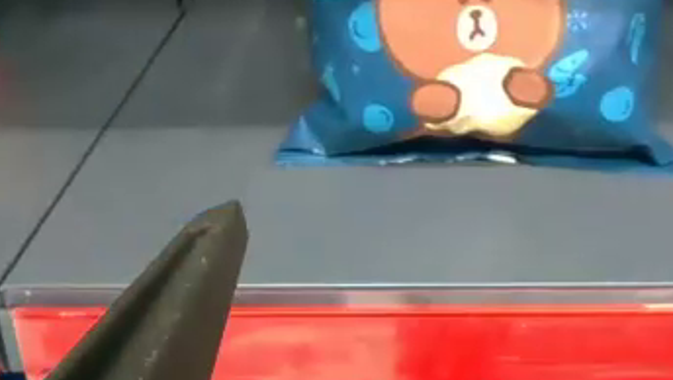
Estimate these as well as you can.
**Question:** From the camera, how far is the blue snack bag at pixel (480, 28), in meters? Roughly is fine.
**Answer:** About 0.29 m

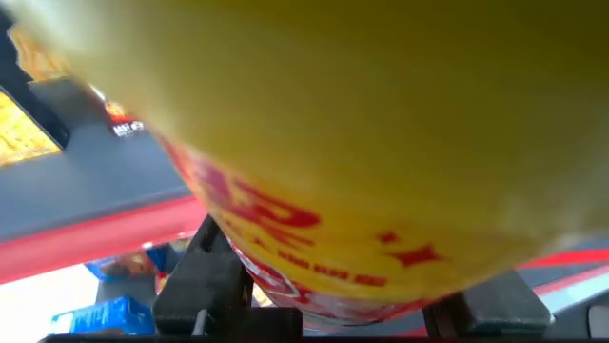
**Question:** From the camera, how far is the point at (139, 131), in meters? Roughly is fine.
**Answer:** About 0.34 m

